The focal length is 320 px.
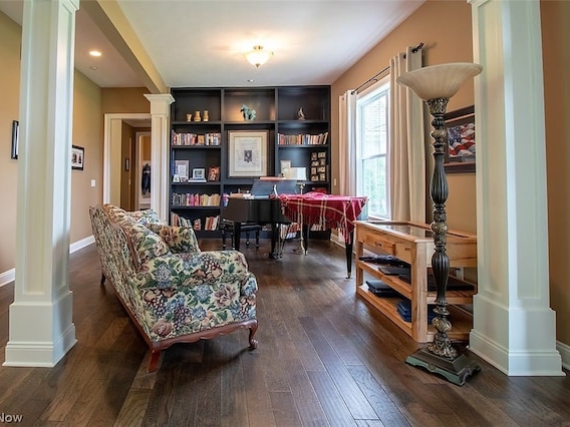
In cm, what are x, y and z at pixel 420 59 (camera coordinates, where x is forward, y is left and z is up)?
(310, -130, 148)

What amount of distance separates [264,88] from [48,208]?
16.1 feet

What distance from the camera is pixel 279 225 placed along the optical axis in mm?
4472

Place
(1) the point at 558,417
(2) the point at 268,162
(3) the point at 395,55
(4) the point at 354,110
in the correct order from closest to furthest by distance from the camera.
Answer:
1. (1) the point at 558,417
2. (3) the point at 395,55
3. (4) the point at 354,110
4. (2) the point at 268,162

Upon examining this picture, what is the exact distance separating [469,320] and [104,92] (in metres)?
6.33

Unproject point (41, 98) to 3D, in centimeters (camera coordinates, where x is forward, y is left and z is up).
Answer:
(182, 137, 65)

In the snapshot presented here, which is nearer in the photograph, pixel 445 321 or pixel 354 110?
pixel 445 321

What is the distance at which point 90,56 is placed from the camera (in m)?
4.41

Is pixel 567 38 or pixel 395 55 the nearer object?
pixel 567 38

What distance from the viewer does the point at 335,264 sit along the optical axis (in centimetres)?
420

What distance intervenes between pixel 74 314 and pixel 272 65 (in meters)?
4.08

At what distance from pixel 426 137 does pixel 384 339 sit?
1942 mm

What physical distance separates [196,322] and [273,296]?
4.14 ft

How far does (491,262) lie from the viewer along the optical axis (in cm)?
187

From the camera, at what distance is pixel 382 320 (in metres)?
2.42

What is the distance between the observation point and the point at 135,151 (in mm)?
8347

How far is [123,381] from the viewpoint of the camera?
5.25 feet

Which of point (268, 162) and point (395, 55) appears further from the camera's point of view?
point (268, 162)

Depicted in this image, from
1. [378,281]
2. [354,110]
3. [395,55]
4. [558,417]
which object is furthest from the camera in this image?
[354,110]

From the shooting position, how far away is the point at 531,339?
172cm

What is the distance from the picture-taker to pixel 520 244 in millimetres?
1759

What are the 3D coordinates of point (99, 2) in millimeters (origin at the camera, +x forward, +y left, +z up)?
(2661, 1526, 1741)

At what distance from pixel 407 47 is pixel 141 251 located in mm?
3168
